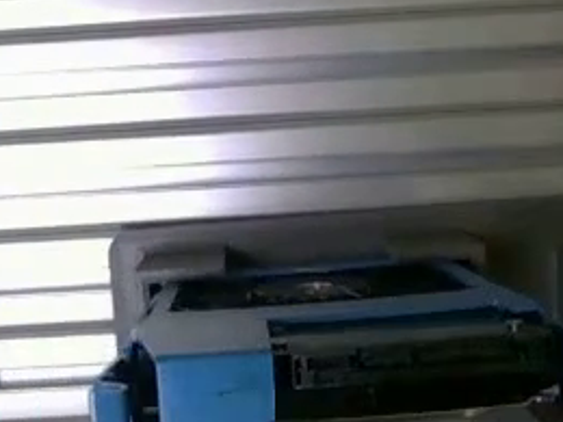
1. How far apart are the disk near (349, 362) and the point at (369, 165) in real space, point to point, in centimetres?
16.2
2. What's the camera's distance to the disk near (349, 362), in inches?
7.7
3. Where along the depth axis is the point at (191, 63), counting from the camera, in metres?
0.341
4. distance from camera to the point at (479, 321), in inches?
8.6
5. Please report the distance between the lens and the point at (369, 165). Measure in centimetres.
34.9
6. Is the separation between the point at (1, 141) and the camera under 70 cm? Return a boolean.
true
